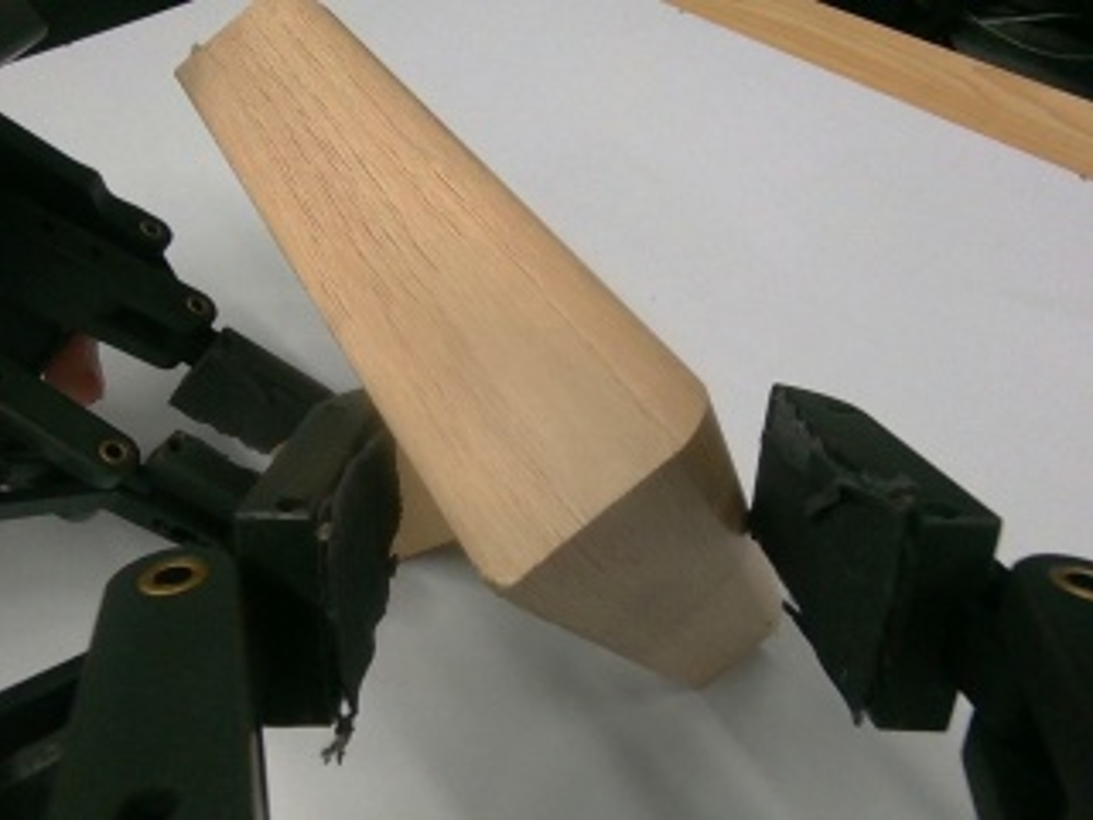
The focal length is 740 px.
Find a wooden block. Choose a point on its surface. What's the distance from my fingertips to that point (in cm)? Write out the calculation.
Where the fingertips would meet: pixel (562, 466), depth ≈ 11.2 cm
Wooden block: pixel (548, 411), depth ≈ 7.8 cm
Ahead = object depth − fingertip depth = 7.8 − 11.2 = -3.4 cm
Right of the fingertips ≈ -0.4 cm
Down from the fingertips ≈ -0.8 cm
Total distance = √(ahead² + right² + down²) = √((-3.4)² + (-0.4)² + (-0.8)²) = 3.5 cm
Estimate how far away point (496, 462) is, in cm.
7.8
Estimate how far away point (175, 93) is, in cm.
34.6
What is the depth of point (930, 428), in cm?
21.1
